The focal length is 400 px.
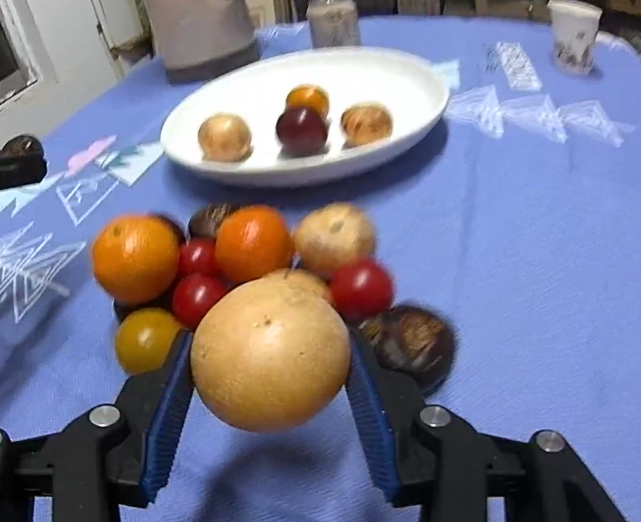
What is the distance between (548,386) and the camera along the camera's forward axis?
15.5cm

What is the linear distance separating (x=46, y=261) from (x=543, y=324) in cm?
35.0

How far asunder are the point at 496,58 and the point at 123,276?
1.627ft

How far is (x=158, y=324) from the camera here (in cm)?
17.2

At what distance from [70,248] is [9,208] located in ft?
0.581

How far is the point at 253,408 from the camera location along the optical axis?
9.4cm

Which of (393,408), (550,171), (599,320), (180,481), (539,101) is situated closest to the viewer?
(393,408)

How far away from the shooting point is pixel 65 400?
0.586 ft

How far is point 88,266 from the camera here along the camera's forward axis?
0.259 m

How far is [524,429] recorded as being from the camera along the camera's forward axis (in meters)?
0.144

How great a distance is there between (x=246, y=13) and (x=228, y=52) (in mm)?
74

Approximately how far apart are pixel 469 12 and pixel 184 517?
60.60 inches

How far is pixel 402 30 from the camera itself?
1.818 ft

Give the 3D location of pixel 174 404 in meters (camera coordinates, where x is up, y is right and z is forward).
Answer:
(-0.034, -0.033, 0.085)

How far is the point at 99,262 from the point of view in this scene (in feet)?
0.575

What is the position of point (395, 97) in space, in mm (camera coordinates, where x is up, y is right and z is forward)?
(154, 74, 355)

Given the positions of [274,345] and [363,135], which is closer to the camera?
[274,345]

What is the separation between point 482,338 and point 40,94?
5.129 ft

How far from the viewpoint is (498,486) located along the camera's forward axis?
0.219 feet

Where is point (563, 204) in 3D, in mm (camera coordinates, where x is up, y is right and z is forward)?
(35, 167, 234)

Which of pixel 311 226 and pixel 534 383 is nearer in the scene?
pixel 534 383

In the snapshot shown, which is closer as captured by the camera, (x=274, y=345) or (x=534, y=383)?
(x=274, y=345)

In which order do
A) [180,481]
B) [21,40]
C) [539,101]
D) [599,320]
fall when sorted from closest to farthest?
[180,481] → [599,320] → [539,101] → [21,40]
